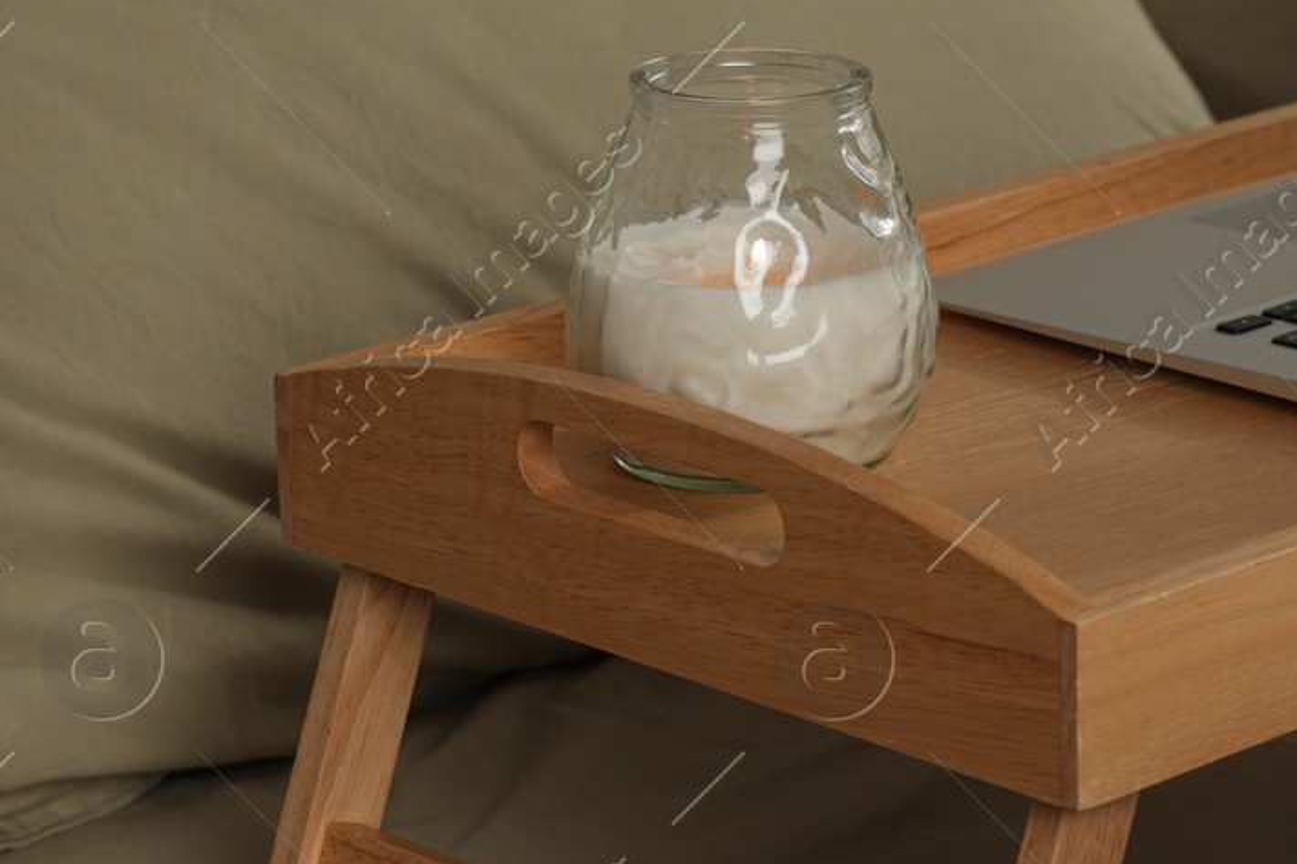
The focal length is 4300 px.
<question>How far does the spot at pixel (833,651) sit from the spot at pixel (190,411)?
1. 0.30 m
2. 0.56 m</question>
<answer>1</answer>
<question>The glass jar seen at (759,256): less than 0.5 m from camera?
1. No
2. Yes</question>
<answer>1</answer>
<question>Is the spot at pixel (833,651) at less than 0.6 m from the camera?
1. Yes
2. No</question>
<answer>2</answer>
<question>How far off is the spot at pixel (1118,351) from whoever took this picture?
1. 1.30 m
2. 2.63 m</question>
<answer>1</answer>
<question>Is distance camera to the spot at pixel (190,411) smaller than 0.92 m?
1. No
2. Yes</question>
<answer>1</answer>
